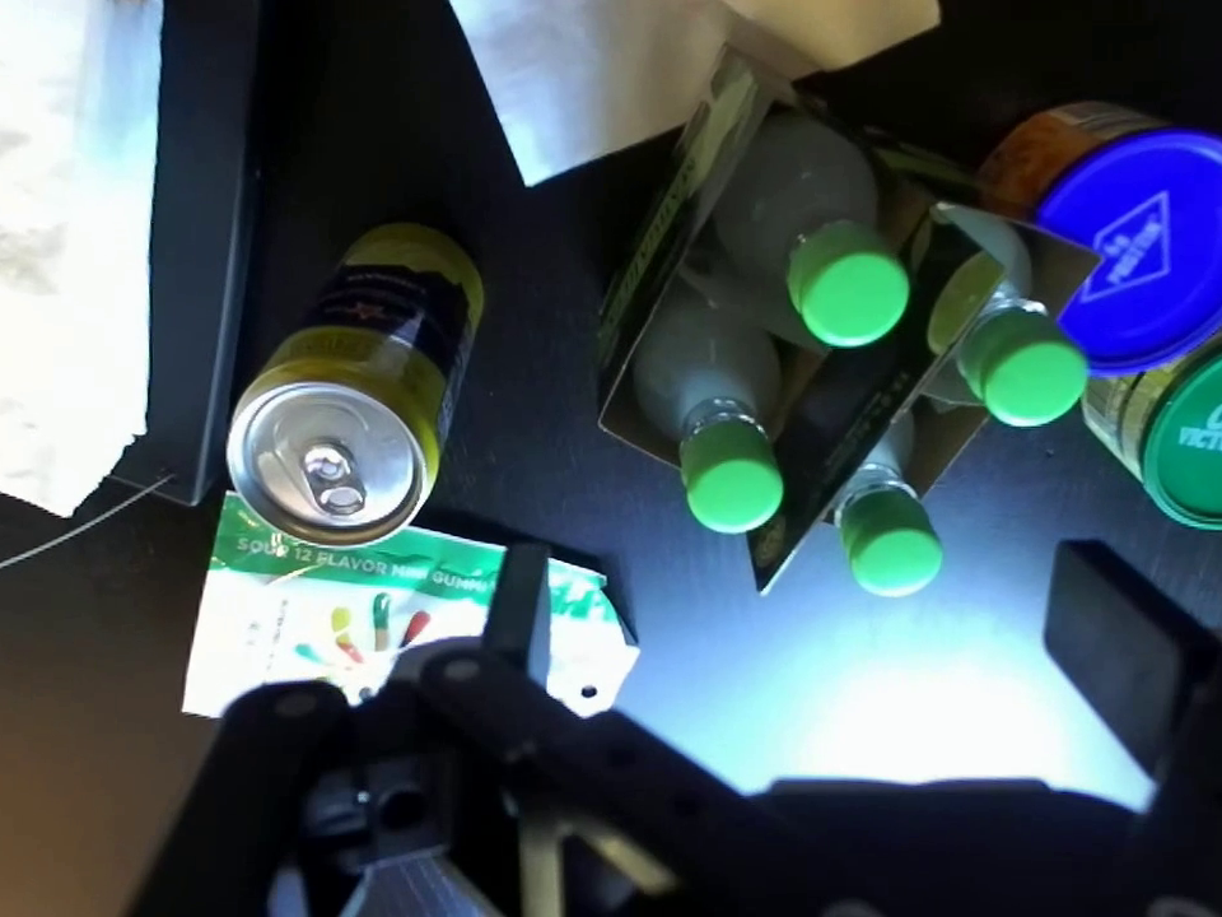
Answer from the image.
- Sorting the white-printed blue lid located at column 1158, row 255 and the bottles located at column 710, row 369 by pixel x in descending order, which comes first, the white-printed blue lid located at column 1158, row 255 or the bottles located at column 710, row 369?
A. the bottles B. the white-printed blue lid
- B
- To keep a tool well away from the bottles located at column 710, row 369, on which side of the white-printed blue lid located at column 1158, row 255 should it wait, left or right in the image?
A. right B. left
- A
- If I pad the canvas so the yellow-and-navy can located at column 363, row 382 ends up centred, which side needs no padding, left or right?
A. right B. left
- A
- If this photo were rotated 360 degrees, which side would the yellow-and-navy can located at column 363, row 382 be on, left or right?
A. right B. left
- B
